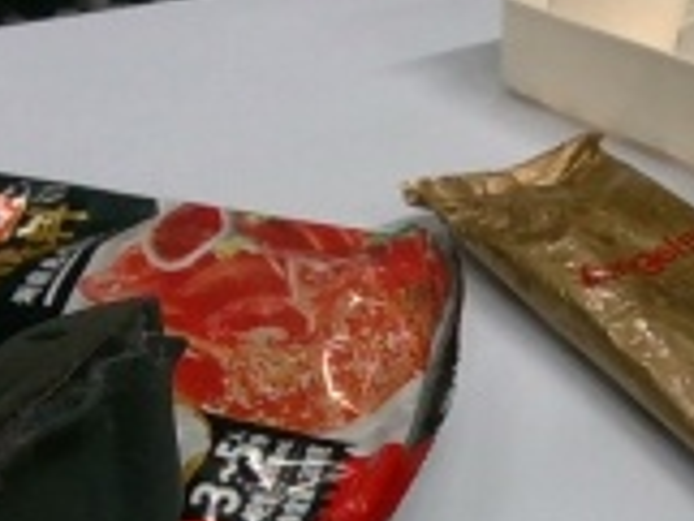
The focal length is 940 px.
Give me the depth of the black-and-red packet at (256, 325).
Approx. 9.7 inches.
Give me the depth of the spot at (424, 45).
Approx. 21.1 inches.
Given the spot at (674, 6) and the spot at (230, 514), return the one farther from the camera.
The spot at (674, 6).
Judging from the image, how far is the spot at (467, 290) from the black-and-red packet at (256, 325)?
Approx. 4.0 inches.
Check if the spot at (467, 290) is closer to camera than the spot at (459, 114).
Yes.
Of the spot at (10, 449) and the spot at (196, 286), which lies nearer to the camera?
The spot at (10, 449).
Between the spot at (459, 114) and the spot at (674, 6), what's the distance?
Approx. 5.9 inches.
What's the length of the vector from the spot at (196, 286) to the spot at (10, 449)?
Approx. 7.5 inches.
